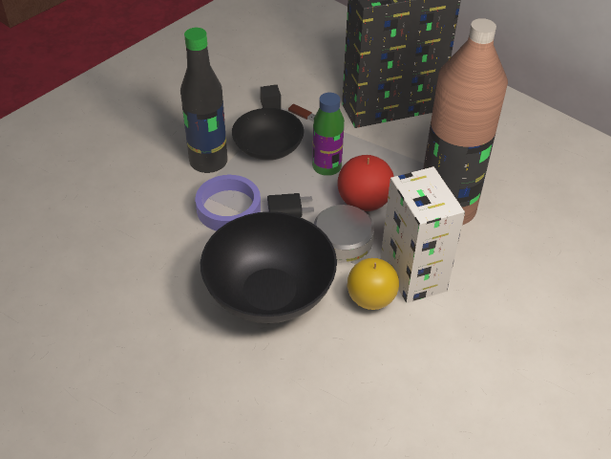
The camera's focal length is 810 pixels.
Out of the bowl at (268,266) and the cube at (270,97), closest to the camera is the bowl.
Seen from the camera, the bottle at (327,136) lies at a depth of 46.9 inches.
The estimated depth of the point at (270,190) from the camera is 48.3 inches.
The depth at the point at (316,269) is 43.2 inches.
Along the camera's viewing axis, the point at (369,16) is 46.2 inches out.
In camera coordinates, the point at (345,262) has a depth of 44.7 inches.
